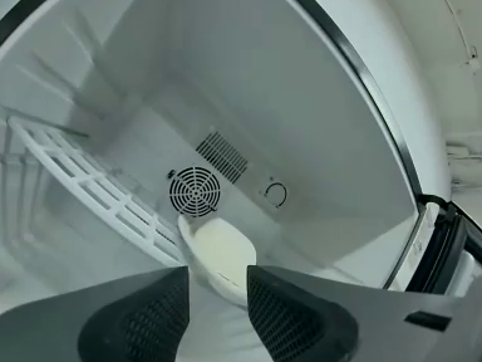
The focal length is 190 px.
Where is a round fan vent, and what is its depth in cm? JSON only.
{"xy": [193, 189], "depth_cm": 28.7}
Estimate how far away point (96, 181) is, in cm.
14.1
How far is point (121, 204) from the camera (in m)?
0.146
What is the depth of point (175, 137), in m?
0.282
